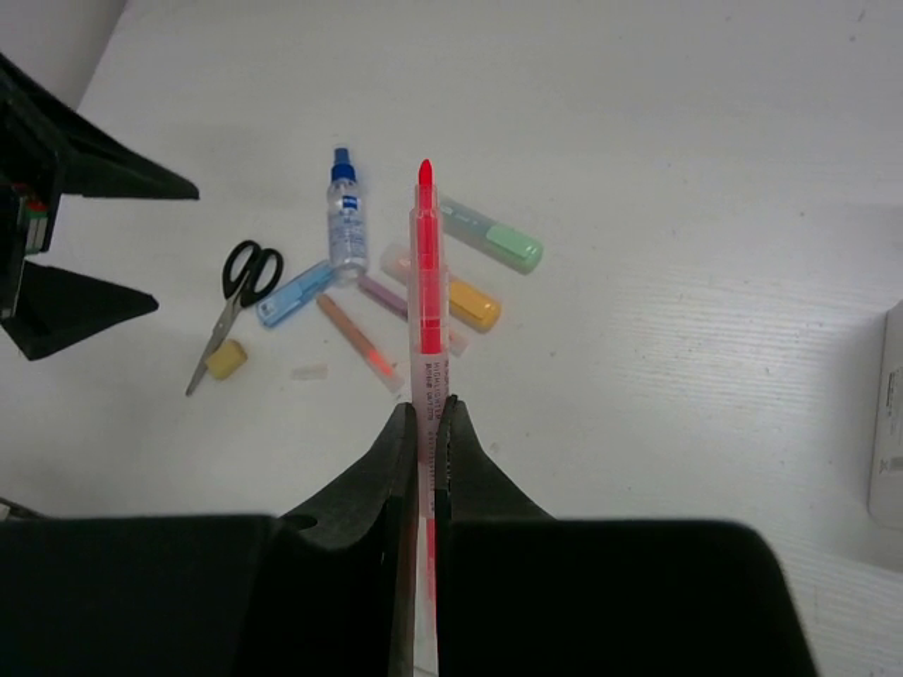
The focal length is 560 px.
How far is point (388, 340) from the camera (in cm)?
46.4
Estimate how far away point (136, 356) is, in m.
0.541
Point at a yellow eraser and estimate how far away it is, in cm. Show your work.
Location: (230, 356)
Endpoints: (210, 374), (240, 346)
Size in pixels = √((240 − 210)² + (374 − 346)²) = 41 px
Physical size ≈ 3.7 cm
Depth = focal length × physical size ÷ size in pixels = 560 × 3.7 ÷ 41 = 50.5 cm
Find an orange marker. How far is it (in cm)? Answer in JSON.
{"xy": [377, 363], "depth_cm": 45.5}
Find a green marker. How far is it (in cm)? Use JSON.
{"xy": [502, 243], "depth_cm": 44.2}
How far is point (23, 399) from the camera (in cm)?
57.0
